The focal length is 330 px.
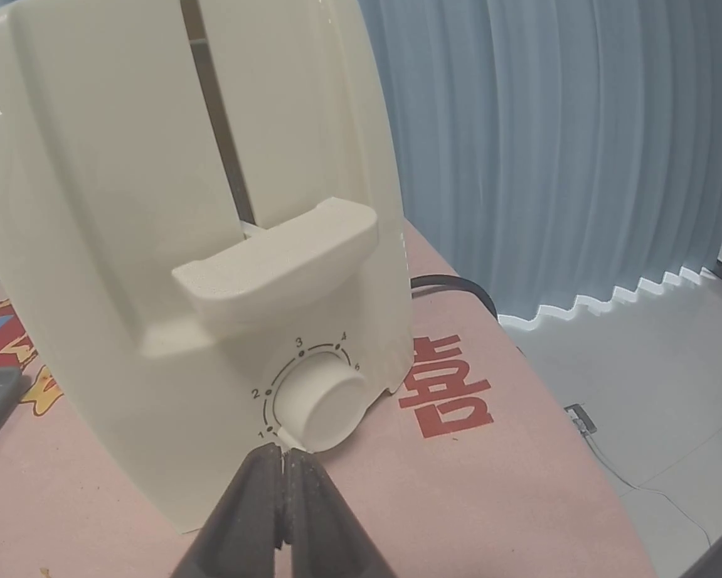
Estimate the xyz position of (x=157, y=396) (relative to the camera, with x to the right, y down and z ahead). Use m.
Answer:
(-0.049, 0.027, 0.068)

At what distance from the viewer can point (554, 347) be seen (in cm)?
117.7

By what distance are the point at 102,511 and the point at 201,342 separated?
112 millimetres

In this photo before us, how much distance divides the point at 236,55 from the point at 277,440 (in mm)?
108

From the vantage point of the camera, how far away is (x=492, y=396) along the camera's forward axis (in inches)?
5.79

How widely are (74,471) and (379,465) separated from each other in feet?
0.48

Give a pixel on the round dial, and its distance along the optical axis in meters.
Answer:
(315, 406), 0.089 meters

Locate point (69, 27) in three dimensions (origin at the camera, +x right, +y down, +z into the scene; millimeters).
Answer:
(-48, -47, 32)

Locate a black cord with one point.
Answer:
[450,284]

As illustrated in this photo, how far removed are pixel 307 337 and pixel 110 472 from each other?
0.12 meters

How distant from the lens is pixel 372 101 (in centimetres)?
9.0

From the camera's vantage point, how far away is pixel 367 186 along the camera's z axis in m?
0.10

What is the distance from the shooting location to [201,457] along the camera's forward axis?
3.23 inches

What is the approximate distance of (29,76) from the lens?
3.0 cm

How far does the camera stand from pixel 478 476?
11.6 centimetres

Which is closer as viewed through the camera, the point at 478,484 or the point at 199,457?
the point at 199,457

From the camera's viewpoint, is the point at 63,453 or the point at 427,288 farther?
the point at 427,288

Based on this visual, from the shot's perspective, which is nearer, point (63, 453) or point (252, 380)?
point (252, 380)

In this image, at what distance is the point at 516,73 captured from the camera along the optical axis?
83.1 centimetres
